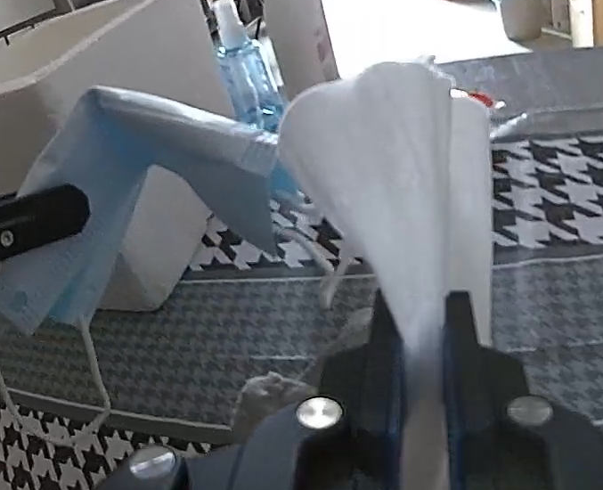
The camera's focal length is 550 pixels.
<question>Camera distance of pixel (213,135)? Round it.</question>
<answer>Approx. 18 cm</answer>
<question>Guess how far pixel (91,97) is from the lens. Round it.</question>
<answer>Approx. 19 cm</answer>
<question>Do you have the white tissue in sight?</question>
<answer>Yes</answer>
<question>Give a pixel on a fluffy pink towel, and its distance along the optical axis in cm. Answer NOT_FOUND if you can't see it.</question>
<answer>NOT_FOUND</answer>
